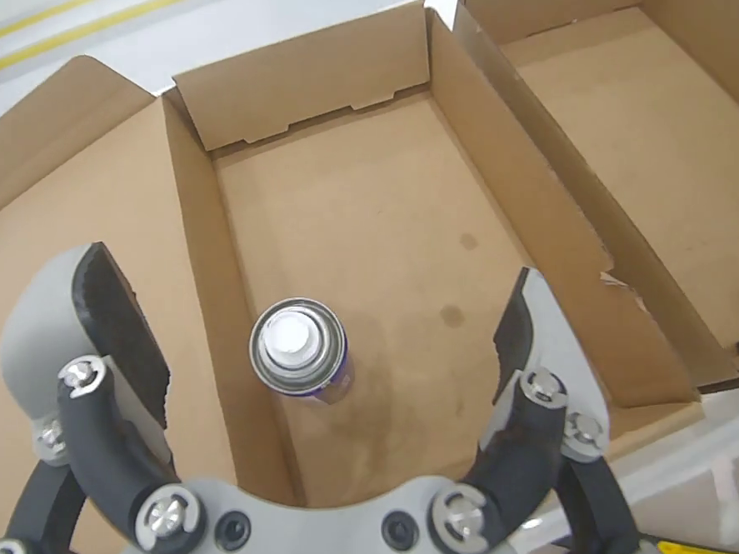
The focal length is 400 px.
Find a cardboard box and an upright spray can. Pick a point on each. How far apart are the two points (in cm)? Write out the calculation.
Cardboard box: at (306, 127), depth: about 34.6 cm
Upright spray can: at (299, 355), depth: about 16.2 cm
Gap in the image plane: about 14.8 cm
Depth gap = 34.6 - 16.2 = 18.4 cm
Straight-line distance = sqrt(gap in the image plane^2 + depth gap^2) = sqrt(14.8^2 + 18.4^2) = 23.6 cm
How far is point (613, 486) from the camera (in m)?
0.075
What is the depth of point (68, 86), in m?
0.283
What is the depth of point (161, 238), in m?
0.249
